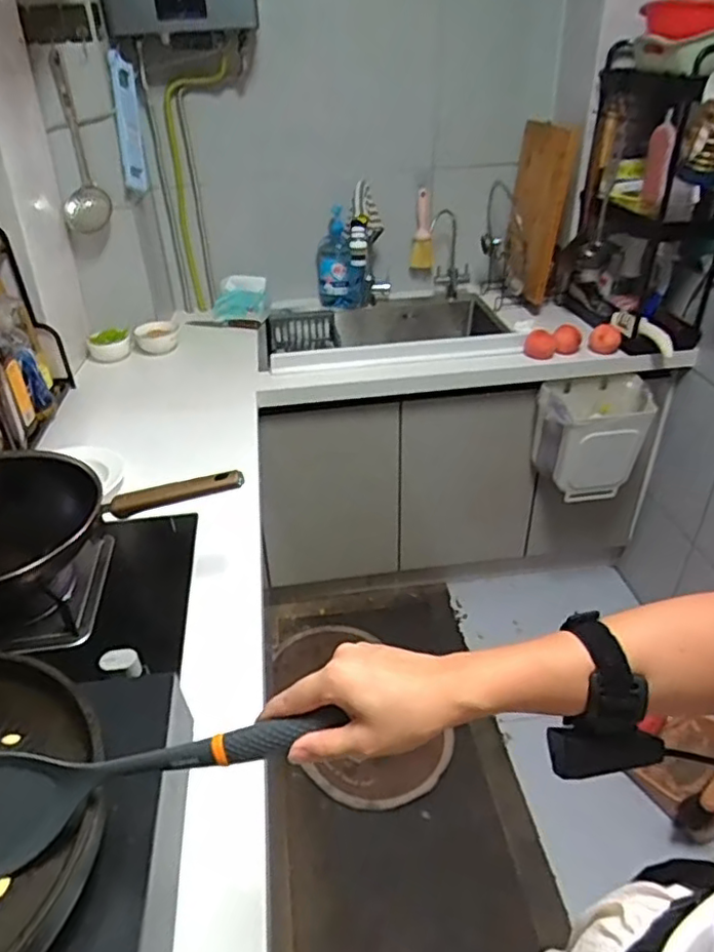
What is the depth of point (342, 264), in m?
1.732
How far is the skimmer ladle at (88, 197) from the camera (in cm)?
135.4
